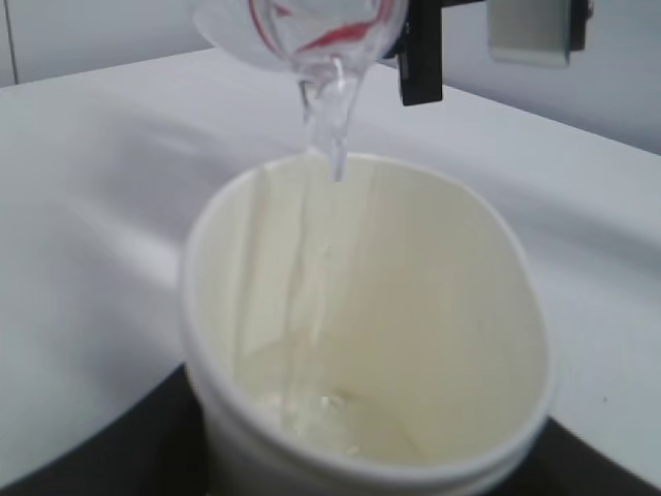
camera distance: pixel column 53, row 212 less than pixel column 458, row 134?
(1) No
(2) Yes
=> 2
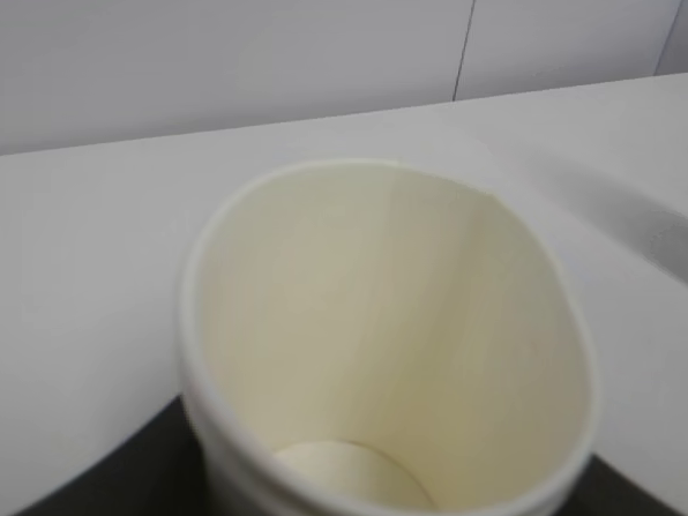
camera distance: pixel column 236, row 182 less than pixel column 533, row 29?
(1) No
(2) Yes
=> 2
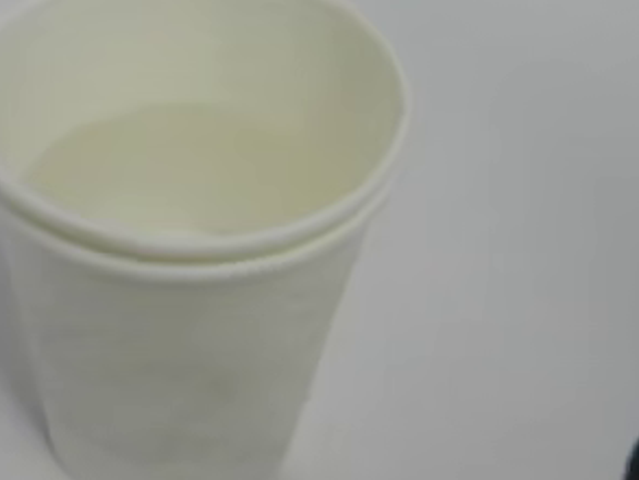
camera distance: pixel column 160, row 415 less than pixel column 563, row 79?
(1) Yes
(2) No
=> 1
